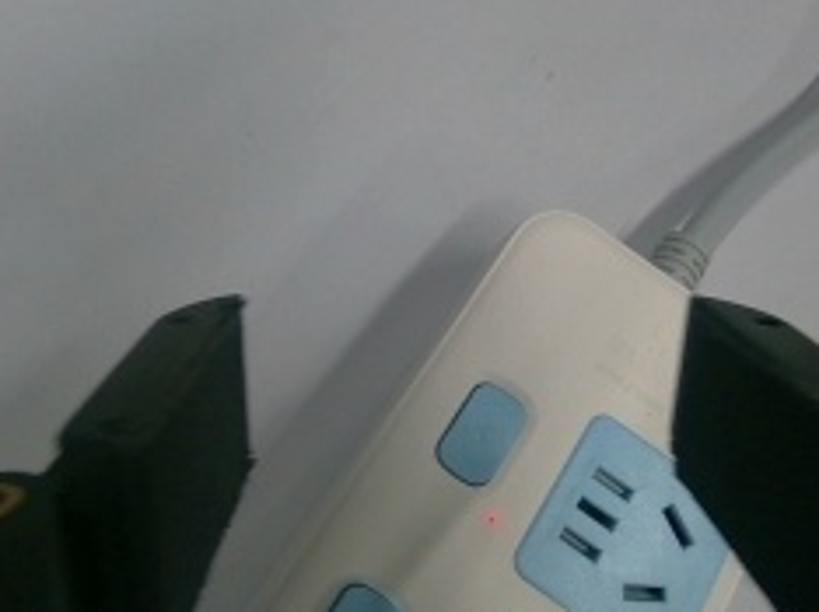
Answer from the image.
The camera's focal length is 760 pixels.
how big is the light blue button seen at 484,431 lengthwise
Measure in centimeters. 1.8
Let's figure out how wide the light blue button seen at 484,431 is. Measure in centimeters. 1.2
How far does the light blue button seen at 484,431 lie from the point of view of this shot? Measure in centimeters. 14.0
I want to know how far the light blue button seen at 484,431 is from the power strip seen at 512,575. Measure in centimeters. 2.5
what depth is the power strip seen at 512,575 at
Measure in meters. 0.133
